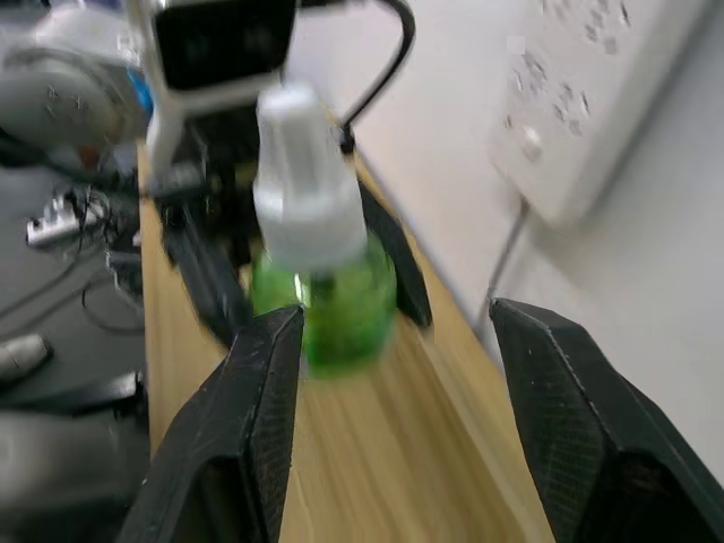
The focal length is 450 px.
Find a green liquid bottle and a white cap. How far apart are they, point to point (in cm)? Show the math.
Green liquid bottle: at (322, 263), depth ≈ 11.7 cm
White cap: at (308, 200), depth ≈ 10.6 cm
Offset across the image ≈ 1.5 cm
Depth offset = 11.7 - 10.6 = 1.1 cm
Straight-line distance = √(offset across the image² + depth offset²) = √(1.5² + 1.1²) = 1.9 cm
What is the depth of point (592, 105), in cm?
20.5
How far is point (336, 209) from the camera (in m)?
0.109
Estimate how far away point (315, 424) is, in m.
0.343
